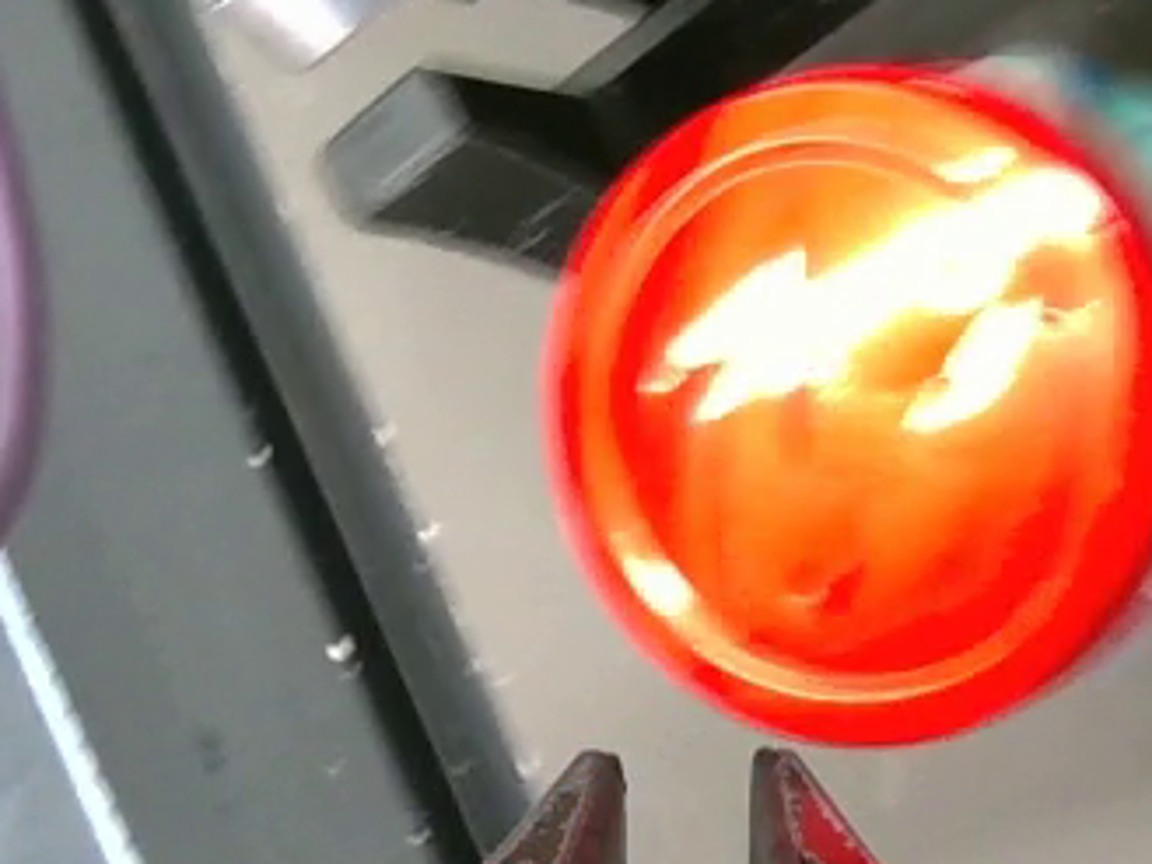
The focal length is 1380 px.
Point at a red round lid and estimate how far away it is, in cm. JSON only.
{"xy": [866, 404], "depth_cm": 12.0}
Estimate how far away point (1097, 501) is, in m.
0.111
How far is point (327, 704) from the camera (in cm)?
35.7
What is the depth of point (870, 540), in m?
0.122
